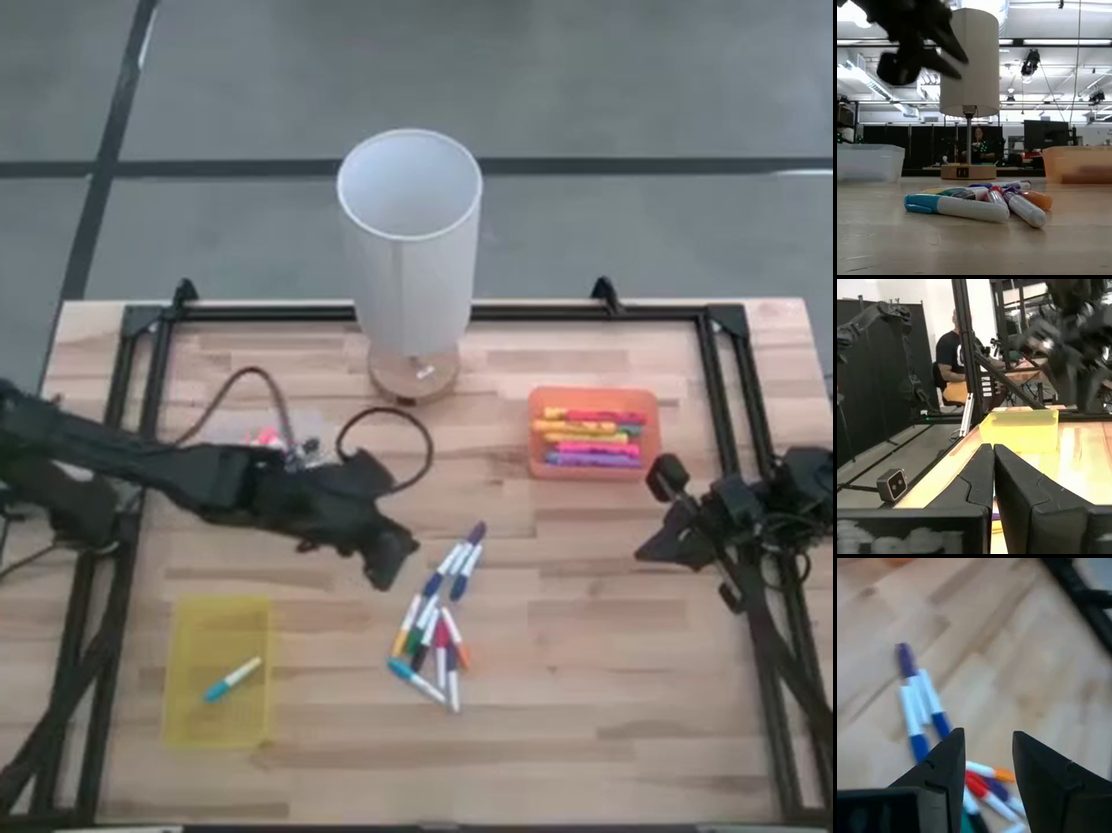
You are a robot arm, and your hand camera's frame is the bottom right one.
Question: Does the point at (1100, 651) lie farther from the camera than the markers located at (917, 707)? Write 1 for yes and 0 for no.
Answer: 1

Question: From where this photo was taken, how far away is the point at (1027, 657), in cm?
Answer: About 37.8cm.

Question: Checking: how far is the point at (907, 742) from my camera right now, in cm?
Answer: About 24.2cm.

